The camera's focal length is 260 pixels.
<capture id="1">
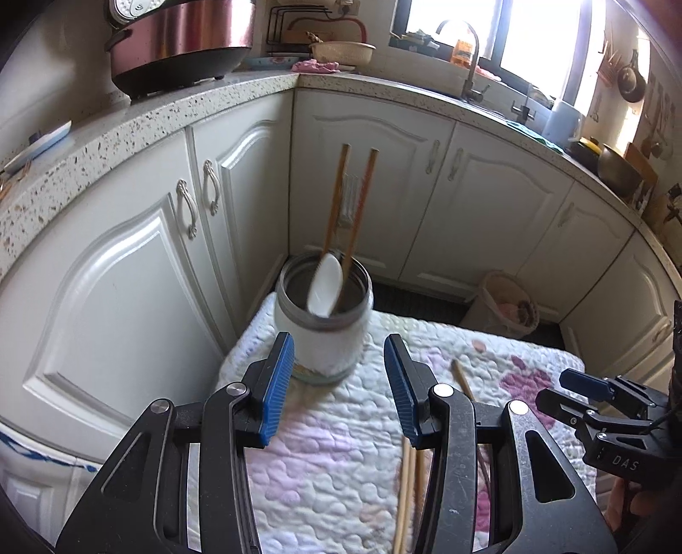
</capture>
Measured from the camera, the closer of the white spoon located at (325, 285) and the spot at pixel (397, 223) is the white spoon located at (325, 285).
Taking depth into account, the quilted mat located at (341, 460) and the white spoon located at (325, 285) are 0.186 meters apart.
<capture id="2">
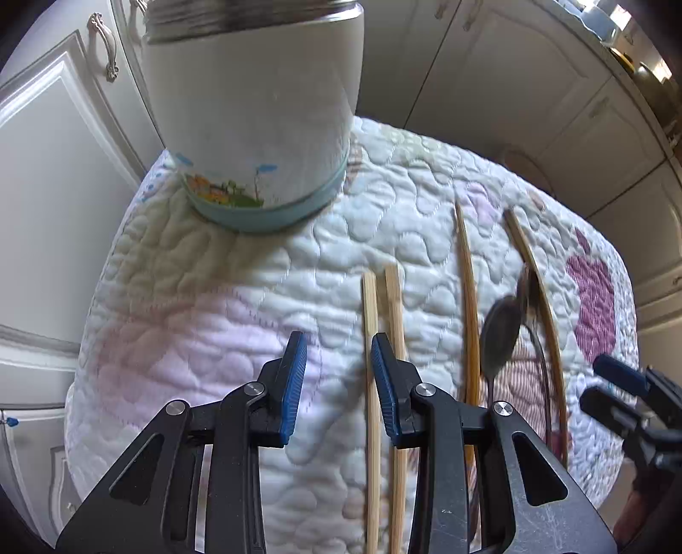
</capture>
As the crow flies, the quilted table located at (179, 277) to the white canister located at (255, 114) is 0.099 meters.
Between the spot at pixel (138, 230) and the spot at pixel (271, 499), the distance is 0.178 meters.
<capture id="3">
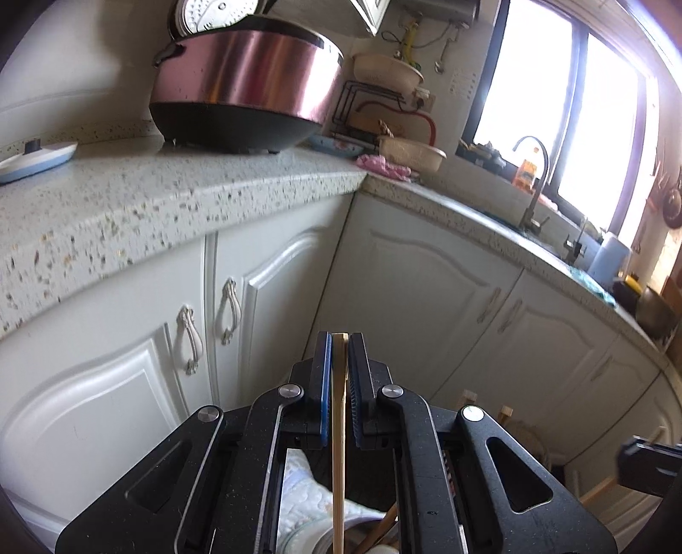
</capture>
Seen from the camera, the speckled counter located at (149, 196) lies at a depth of 0.136 meters.
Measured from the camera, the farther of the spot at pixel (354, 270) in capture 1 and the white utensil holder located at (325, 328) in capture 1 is the spot at pixel (354, 270) in capture 1.
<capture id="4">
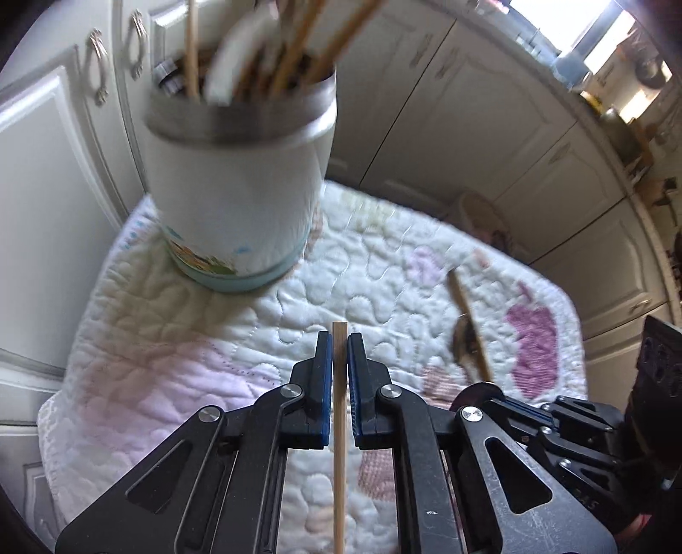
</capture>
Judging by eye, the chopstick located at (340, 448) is 0.111 meters from the camera.
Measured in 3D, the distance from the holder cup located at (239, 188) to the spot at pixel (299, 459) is 0.150 meters.
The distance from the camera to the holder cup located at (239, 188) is 0.090 meters.
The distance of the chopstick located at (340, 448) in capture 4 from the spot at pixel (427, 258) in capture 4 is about 0.171 meters.
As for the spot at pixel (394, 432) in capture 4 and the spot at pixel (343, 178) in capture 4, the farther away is the spot at pixel (343, 178) in capture 4.
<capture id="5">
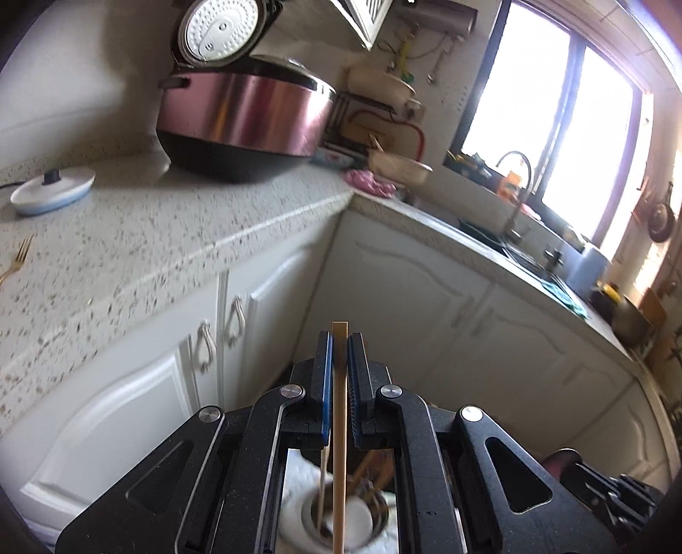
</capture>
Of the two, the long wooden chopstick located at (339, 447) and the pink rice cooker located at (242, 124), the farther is the pink rice cooker.
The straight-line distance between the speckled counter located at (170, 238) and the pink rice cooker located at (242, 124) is 0.215 meters.
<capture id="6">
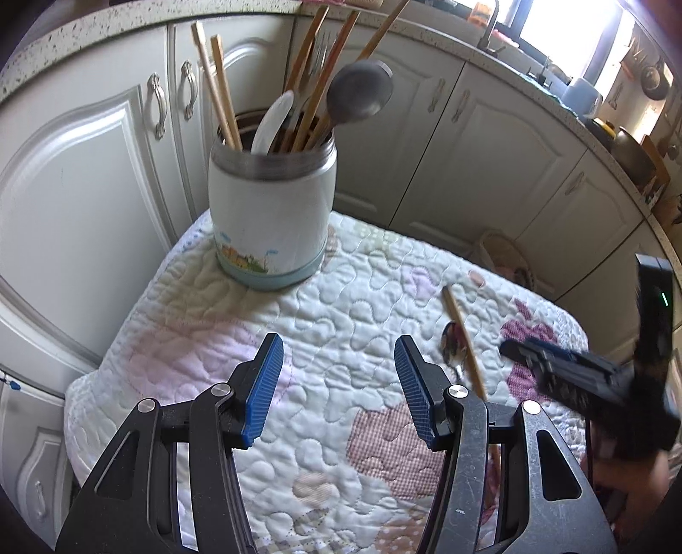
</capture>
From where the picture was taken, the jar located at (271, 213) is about 0.160 meters away.
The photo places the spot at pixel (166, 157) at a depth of 0.333 meters.
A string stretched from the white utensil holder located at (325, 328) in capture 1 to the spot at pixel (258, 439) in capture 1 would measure 0.149 meters.
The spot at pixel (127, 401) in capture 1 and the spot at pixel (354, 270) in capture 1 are 0.388 meters apart.
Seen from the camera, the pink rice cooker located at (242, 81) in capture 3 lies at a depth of 0.257 meters.
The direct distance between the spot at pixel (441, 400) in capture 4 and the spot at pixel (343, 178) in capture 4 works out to 0.829 meters.
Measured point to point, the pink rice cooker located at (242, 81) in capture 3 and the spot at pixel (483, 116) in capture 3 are 1.163 meters apart.
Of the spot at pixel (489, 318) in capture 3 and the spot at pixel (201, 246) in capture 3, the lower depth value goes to the spot at pixel (201, 246) in capture 3.
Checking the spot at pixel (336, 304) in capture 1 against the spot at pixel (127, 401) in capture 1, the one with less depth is the spot at pixel (336, 304) in capture 1.
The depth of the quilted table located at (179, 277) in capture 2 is 0.129 meters.
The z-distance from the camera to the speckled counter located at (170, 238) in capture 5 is 0.216 meters.
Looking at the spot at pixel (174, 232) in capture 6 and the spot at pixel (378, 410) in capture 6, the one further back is the spot at pixel (174, 232) in capture 6.
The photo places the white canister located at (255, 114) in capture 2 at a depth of 0.073 meters.
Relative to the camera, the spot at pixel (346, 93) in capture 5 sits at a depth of 0.862 meters.
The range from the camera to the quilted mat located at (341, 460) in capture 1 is 0.230 meters.
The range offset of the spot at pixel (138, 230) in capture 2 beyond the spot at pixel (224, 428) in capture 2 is 0.072 meters.
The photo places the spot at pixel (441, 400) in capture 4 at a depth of 0.175 meters.
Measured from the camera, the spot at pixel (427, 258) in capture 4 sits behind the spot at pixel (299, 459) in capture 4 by 0.093 meters.
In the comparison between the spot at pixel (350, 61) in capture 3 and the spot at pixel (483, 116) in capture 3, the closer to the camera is the spot at pixel (350, 61) in capture 3.
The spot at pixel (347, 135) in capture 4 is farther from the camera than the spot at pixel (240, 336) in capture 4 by 0.557 meters.
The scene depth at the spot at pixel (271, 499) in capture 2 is 0.098 meters.
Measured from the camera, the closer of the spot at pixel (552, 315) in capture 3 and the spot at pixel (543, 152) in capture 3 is the spot at pixel (552, 315) in capture 3.
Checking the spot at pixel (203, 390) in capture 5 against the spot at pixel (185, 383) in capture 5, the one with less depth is the spot at pixel (185, 383) in capture 5.
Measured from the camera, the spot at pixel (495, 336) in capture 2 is 0.136 meters away.
